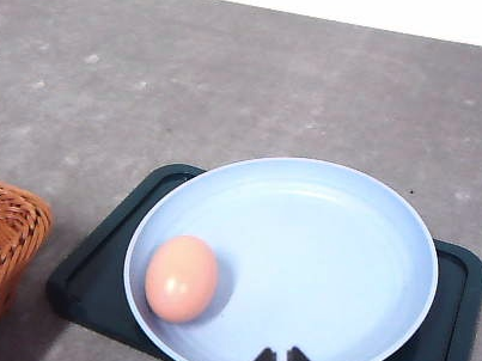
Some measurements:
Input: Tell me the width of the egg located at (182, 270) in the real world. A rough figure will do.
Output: 43 millimeters
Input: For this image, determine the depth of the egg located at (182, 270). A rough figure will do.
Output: 322 millimeters
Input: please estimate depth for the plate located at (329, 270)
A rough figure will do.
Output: 369 millimeters
